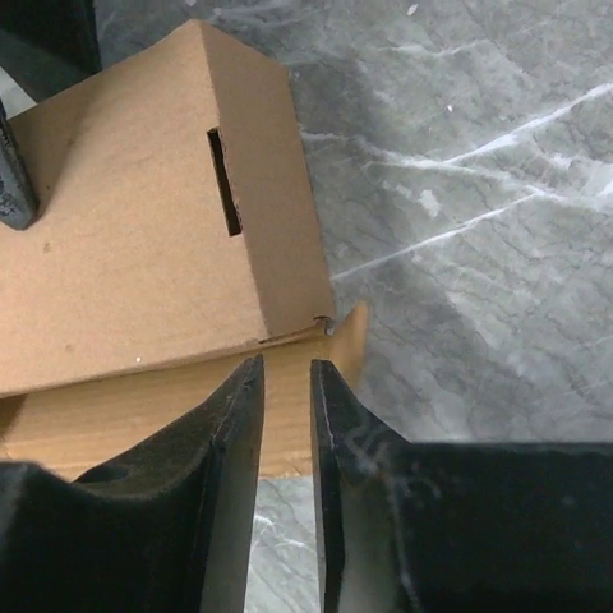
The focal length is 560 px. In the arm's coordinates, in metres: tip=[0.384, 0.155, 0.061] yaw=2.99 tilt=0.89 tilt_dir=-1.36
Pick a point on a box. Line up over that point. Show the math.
Box: at (67, 325)
Going straight down, the gripper lands at: (348, 350)
Offset right in the image ≈ -0.080 m
Offset up in the image ≈ 0.010 m
Image right, in the arm's axes = (cos(yaw), sin(yaw)) = (cos(2.99), sin(2.99)) = (-0.989, 0.151)
Image up, in the arm's axes = (-sin(yaw), cos(yaw)) = (-0.151, -0.989)
Move = offset right × image right + offset up × image up = -0.080 × (-0.989, 0.151) + 0.010 × (-0.151, -0.989) = (0.078, -0.022) m
Goal = tip + move = (0.384, 0.155) + (0.078, -0.022) = (0.462, 0.133) m
Distance to move = √(0.078² + (-0.022)²) = 0.081 m
Lined up before moving (within 0.02 m)? 0.081 ≥ 0.02, so no
